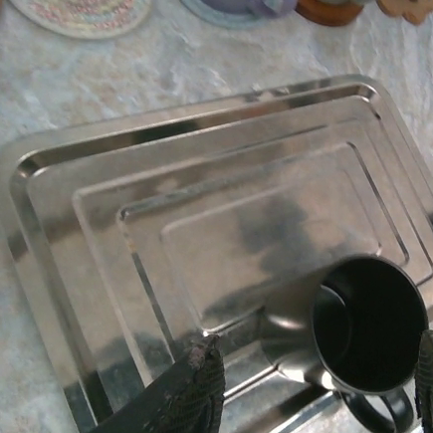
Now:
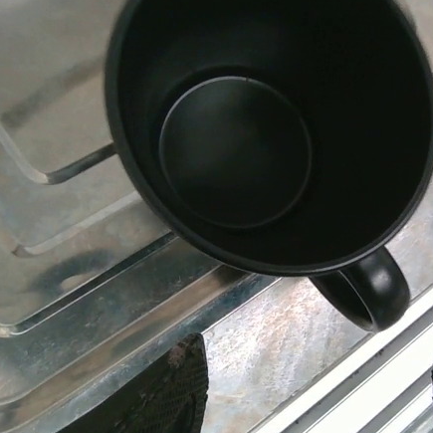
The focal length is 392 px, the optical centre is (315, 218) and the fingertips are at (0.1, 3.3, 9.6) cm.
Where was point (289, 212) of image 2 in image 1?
[337, 365]
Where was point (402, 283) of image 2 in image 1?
[409, 409]
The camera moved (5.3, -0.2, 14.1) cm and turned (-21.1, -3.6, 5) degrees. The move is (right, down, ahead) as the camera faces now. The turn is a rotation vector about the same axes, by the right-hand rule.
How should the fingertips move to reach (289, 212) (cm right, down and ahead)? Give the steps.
Match in image 1: (337, 365)
Lens distortion: small
Corrected for the turn = (337, 365) rotated by (21.1, 3.6, -5) degrees = (366, 211)
Shift in x = 366 - 289 = 77 px
Pixels from centre = 366 - 315 = 51 px
Depth = (focal length · move right - pixels from centre · move ahead) / shift = (392 · 5.3 - 51 · 14.1) / 77 = (2077.6 - 719.1) / 77 = 1358.5 / 77 = 17.6 cm
Right of the camera = (x - centre x) · depth / focal length = (289 - 315) · 17.6 / 392 = -1.2 cm
Down from the camera = (y - centre y) · depth / focal length = (212 - 218) · 17.6 / 392 = -0.3 cm
From the fingertips = (right, down, depth) - fingertips = (-1.2, -0.3, 17.6) - (0.1, 3.3, 9.6) = (-1.3, -3.6, 8.0) cm
Between the fingers? no
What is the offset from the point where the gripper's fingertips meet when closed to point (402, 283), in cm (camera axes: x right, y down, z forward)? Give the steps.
Match in image 1: (409, 409)
Lens distortion: small
Corrected for the turn = (409, 409) rotated by (21.1, 3.6, -5) degrees = (434, 244)
Shift in y = 244 - 283 = -39 px
Pixels from centre = 244 - 218 = 26 px
Depth = (focal length · move down - pixels from centre · move ahead) / shift = (392 · (-0.2) - 26 · 14.1) / (-39) = (-78.4 - 366.6) / (-39) = -445 / (-39) = 11.4 cm
Right of the camera = (x - centre x) · depth / focal length = (402 - 315) · 11.4 / 392 = 2.5 cm
Down from the camera = (y - centre y) · depth / focal length = (283 - 218) · 11.4 / 392 = 1.9 cm
From the fingertips = (right, down, depth) - fingertips = (2.5, 1.9, 11.4) - (0.1, 3.3, 9.6) = (2.4, -1.4, 1.8) cm
Between the fingers? no
